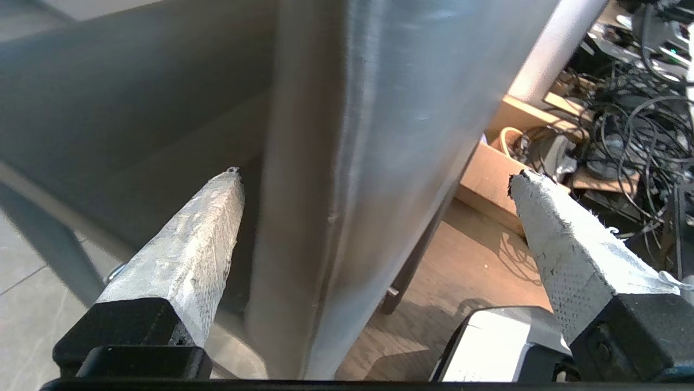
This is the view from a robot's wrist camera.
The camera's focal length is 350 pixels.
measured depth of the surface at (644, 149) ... 758 millimetres
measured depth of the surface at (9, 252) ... 770 millimetres
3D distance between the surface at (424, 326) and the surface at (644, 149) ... 623 millimetres
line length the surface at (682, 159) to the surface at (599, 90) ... 322 millimetres
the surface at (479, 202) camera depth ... 934 millimetres
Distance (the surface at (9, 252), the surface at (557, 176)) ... 1284 millimetres
